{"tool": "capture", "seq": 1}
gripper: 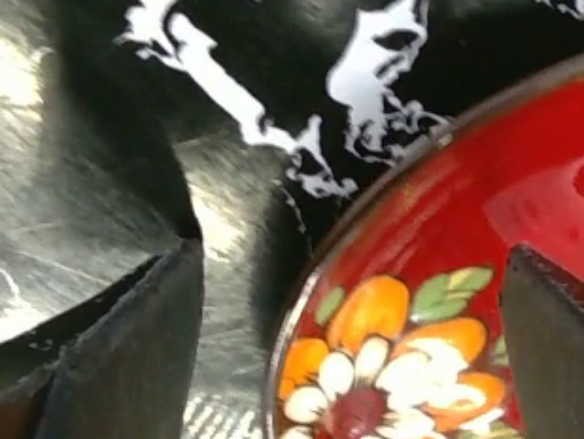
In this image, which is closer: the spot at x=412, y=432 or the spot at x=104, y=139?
spot at x=104, y=139
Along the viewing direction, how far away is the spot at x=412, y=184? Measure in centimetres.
13.4
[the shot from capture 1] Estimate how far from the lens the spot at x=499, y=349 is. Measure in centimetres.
17.5
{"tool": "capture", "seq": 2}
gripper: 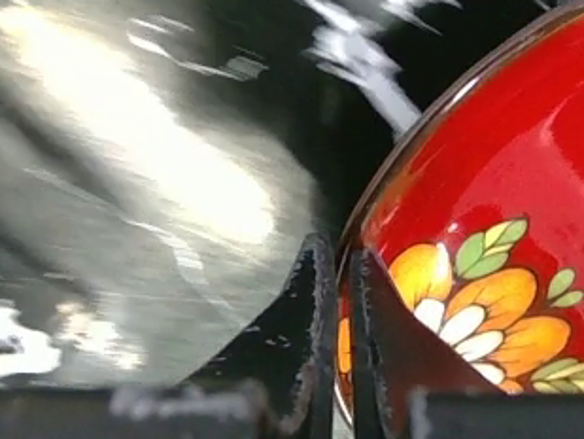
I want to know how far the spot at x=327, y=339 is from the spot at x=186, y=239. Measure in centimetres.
7.6
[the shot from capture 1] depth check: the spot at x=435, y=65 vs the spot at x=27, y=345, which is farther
spot at x=435, y=65
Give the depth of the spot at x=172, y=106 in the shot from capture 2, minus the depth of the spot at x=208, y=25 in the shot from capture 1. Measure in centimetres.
2.2
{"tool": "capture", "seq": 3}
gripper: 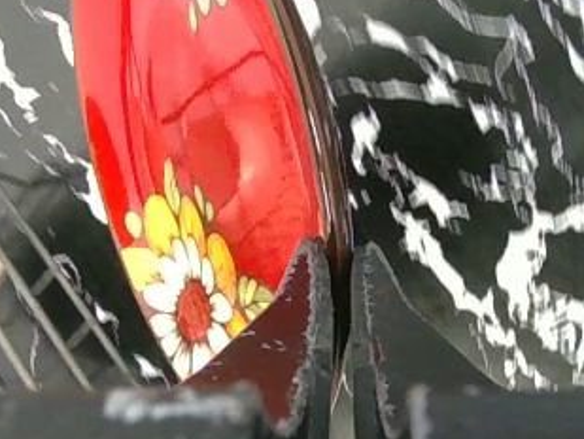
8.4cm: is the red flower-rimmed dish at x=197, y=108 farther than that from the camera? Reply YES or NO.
YES
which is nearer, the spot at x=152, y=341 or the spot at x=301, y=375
spot at x=301, y=375
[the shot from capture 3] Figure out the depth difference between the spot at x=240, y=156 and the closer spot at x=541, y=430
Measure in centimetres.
14.9
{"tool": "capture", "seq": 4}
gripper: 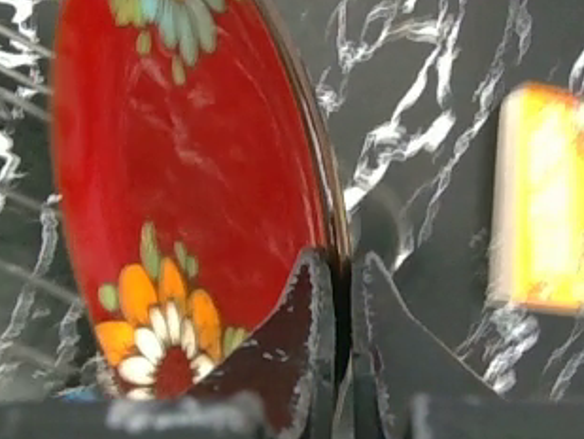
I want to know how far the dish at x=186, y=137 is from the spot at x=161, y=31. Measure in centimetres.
2.7
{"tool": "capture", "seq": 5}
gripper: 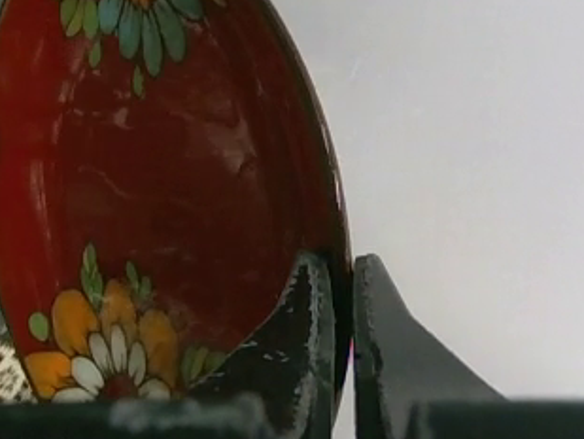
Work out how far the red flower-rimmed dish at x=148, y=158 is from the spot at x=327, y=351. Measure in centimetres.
11.4
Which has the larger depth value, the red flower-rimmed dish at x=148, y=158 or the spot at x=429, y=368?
red flower-rimmed dish at x=148, y=158
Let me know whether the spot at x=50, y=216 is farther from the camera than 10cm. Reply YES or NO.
YES
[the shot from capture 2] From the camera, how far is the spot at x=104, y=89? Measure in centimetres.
14.8
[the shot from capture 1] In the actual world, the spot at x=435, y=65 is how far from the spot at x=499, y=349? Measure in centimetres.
7.3
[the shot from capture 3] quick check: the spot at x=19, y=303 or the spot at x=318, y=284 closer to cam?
spot at x=318, y=284
